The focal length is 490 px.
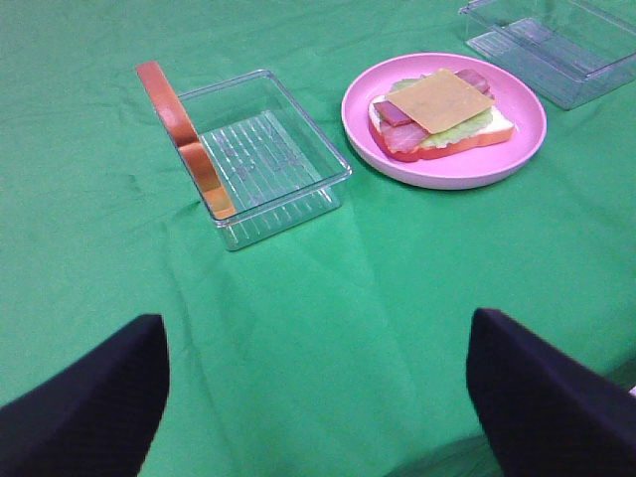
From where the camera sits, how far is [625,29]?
2.105 ft

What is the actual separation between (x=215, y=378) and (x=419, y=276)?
185mm

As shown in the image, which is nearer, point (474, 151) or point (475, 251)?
point (475, 251)

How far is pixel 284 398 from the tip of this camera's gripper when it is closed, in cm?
25.6

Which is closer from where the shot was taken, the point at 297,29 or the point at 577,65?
the point at 577,65

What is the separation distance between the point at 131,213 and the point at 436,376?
315mm

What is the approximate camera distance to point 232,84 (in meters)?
0.539

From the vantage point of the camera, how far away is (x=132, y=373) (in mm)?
98

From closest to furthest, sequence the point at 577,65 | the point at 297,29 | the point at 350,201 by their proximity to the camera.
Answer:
the point at 350,201 < the point at 577,65 < the point at 297,29

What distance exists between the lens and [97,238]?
1.504 ft

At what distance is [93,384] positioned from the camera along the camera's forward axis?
0.085 m

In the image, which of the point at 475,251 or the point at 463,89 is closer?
the point at 475,251

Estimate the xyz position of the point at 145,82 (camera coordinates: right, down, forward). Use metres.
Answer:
(-0.135, -0.106, 0.391)

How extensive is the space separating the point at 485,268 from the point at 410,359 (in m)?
0.110

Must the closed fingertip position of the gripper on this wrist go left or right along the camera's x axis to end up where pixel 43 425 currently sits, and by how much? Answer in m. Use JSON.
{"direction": "left", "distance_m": 0.040}

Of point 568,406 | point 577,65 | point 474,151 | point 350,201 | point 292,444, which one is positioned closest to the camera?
point 568,406

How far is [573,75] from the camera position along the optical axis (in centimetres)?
53.4

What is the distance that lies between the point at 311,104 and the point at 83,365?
20.42 inches

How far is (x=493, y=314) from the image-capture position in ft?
0.370

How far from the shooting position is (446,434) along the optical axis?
33.7 centimetres

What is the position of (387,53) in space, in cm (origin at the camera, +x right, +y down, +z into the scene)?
(9.4, -21.6, 65.2)

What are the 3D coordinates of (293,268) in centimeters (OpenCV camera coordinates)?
(-2.0, 4.6, 42.8)

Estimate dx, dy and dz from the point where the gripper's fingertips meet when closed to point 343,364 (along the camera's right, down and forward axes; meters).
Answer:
(0.021, 0.080, 0.250)

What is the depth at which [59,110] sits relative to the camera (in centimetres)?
58.7

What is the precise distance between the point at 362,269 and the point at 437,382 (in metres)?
0.110

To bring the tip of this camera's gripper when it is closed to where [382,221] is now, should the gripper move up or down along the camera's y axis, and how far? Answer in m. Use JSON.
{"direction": "up", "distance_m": 0.028}

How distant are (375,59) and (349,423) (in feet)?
1.524
